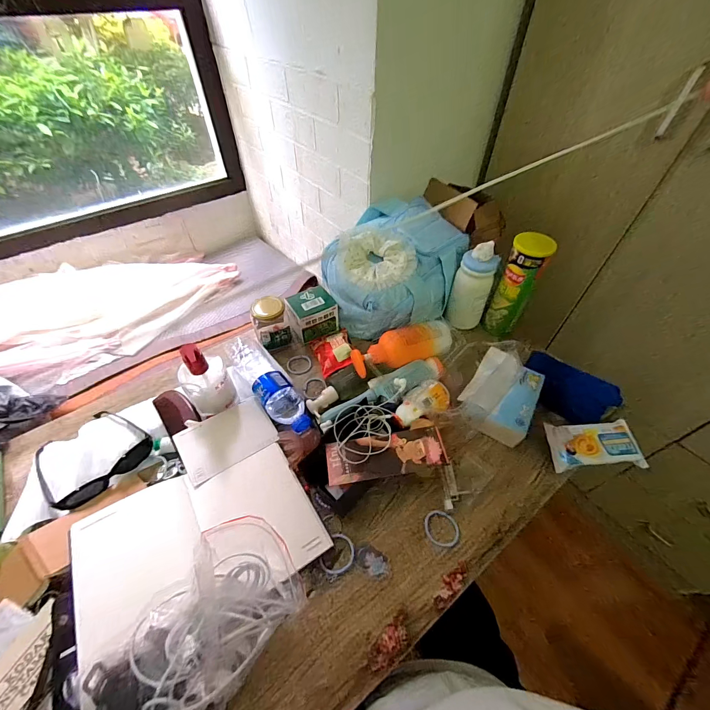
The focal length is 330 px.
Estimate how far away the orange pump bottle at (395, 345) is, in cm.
61.2
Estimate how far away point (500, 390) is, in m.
0.53
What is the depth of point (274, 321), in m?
0.63
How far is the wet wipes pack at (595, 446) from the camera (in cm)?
52.6
